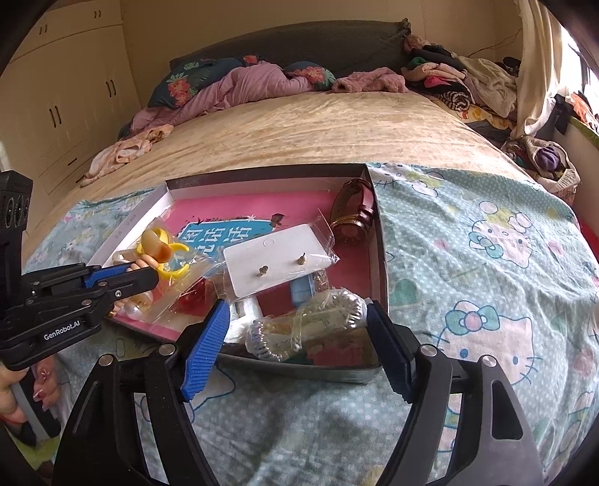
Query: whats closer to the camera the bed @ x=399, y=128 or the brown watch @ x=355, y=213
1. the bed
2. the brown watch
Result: 2.
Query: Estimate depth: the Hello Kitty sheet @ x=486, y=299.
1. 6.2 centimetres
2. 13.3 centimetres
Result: 2.
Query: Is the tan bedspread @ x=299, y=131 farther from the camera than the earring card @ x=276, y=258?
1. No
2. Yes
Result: 2.
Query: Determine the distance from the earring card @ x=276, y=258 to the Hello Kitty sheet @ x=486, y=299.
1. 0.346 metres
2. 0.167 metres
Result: 2.
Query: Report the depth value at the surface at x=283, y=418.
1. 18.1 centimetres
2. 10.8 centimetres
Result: 2.
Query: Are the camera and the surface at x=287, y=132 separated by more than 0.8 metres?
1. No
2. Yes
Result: 1.
